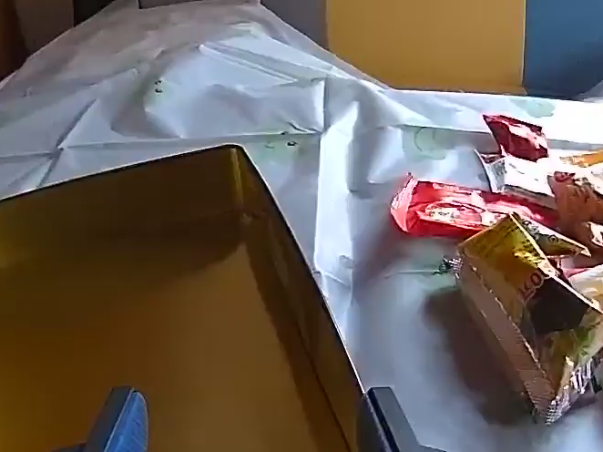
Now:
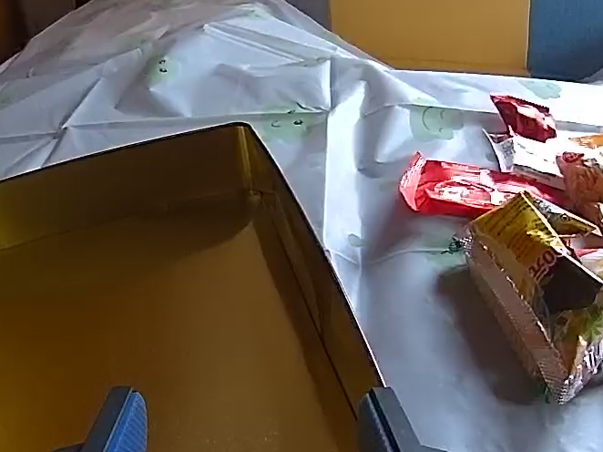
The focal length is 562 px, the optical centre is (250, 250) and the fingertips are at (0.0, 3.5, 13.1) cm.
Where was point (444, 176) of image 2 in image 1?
[435, 197]
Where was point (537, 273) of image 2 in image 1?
[524, 295]
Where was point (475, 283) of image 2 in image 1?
[464, 305]
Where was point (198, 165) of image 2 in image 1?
[191, 186]
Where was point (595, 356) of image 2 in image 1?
[582, 376]
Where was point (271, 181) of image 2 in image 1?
[263, 204]
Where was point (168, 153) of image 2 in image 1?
[161, 174]
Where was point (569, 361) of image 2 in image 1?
[556, 382]
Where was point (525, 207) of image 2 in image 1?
[513, 229]
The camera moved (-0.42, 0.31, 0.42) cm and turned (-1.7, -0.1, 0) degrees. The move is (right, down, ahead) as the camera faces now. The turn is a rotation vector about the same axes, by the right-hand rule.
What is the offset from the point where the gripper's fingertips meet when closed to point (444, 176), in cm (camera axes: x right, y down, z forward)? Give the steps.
In image 1: (435, 197)
Lens distortion: small
Corrected for the turn = (435, 197) rotated by (1.7, 0.1, 0) degrees = (437, 180)
Disparity in x = 437 − 444 = -7 px, too small to triangulate
Depth by eye ≈ 34.4 cm
Right of the camera ≈ 12.4 cm
Down from the camera ≈ -4.8 cm
From the fingertips = (right, down, depth) − fingertips = (12.4, -4.8, 34.4) − (0.0, 3.5, 13.1) = (12.4, -8.3, 21.3) cm
Is that point where the fingertips would close? no
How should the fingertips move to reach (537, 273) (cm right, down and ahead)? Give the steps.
In image 1: (524, 295)
Lens distortion: too large to triangulate
Depth by eye ≈ 23.3 cm
Right of the camera ≈ 13.1 cm
Down from the camera ≈ 1.0 cm
From the fingertips = (right, down, depth) − fingertips = (13.1, 1.0, 23.3) − (0.0, 3.5, 13.1) = (13.1, -2.5, 10.2) cm
Is that point where the fingertips would close? no
